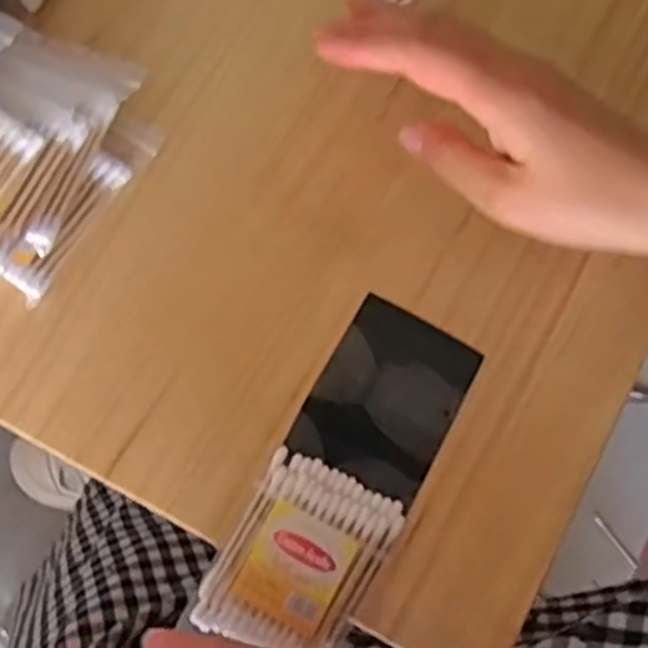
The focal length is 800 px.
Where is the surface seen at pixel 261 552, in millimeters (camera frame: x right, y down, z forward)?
(-27, 96, 343)

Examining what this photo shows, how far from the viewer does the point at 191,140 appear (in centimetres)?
36.3

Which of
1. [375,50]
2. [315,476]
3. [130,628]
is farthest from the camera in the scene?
[130,628]

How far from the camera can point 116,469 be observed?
35.0 cm

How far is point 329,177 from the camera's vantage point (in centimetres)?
37.0

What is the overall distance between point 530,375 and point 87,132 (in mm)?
222

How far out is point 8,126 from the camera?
29.9 cm

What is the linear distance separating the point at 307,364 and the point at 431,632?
0.415 ft

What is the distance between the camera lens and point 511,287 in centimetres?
37.0

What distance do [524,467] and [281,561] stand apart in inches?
4.56

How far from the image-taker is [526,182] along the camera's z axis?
0.31 m

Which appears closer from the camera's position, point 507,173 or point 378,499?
point 507,173

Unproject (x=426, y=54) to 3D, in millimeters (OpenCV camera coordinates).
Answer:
(39, -104, 304)

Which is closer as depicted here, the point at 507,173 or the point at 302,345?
the point at 507,173

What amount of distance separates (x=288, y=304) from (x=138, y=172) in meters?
0.09

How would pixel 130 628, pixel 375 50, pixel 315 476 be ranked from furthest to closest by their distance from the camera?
pixel 130 628 → pixel 315 476 → pixel 375 50

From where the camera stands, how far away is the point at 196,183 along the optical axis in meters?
0.36

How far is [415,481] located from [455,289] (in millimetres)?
88

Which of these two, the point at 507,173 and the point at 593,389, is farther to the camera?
the point at 593,389

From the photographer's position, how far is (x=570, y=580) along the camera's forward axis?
3.004 feet

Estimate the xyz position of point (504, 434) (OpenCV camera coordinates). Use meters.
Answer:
(0.080, 0.049, 0.365)

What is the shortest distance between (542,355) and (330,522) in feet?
0.40

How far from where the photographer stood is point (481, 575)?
1.181 ft
